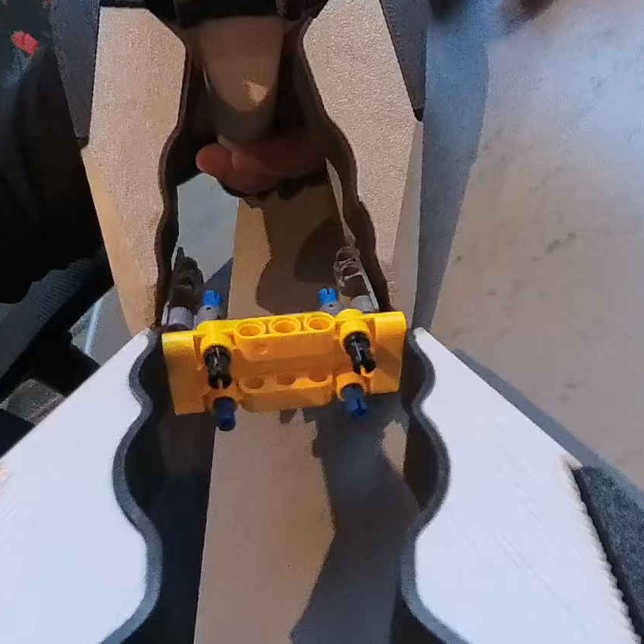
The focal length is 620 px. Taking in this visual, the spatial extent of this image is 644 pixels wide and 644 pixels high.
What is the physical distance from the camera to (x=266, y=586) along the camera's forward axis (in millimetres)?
176

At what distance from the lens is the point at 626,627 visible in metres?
0.068

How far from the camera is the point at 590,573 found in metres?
0.076

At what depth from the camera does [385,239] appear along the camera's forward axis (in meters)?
0.170

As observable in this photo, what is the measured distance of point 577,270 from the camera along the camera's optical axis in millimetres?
157

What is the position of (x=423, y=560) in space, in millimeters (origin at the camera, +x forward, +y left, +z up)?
(76, -13, -31)

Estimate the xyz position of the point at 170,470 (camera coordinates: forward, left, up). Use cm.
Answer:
(24.8, 6.4, -6.4)

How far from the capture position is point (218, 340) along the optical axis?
137 millimetres

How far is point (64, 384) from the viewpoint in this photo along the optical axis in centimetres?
57.0

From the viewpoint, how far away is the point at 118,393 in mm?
107

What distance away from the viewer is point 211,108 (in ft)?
0.732
